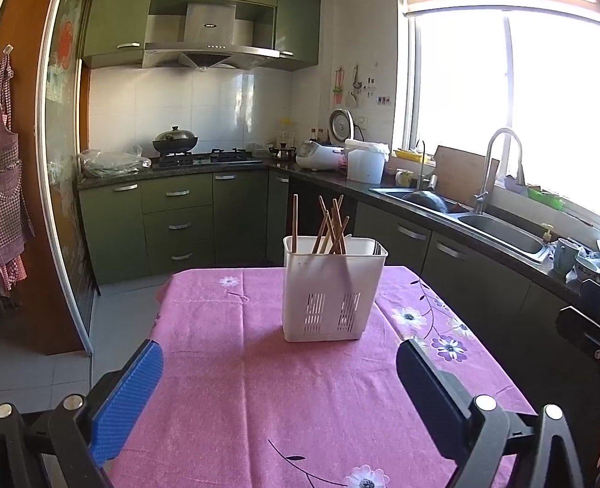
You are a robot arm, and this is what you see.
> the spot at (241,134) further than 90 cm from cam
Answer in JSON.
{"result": true}
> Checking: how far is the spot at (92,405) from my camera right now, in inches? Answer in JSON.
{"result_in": 2.4}
